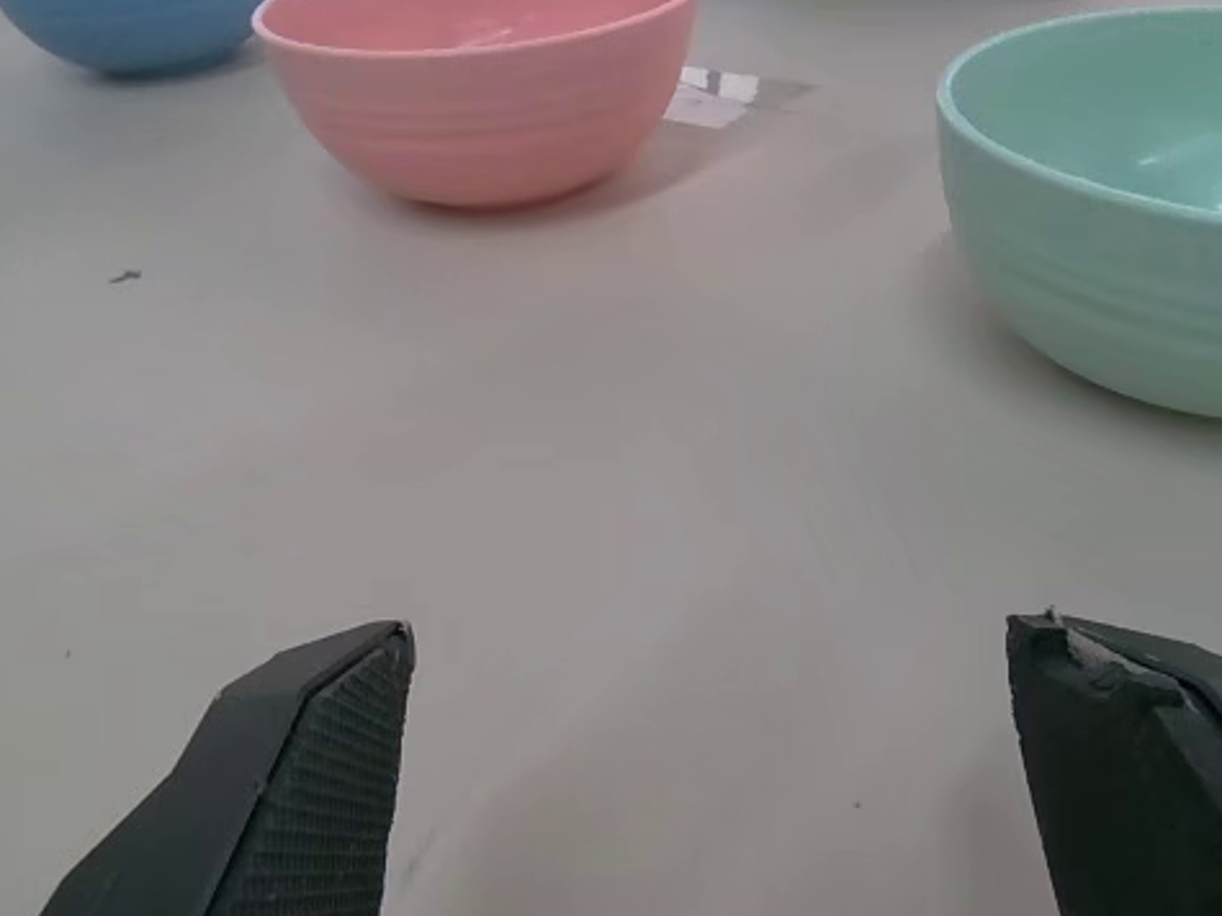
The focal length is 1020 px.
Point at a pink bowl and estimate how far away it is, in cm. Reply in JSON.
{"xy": [495, 75], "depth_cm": 25.2}
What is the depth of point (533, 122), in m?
0.266
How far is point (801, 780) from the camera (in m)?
0.143
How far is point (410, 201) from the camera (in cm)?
33.0
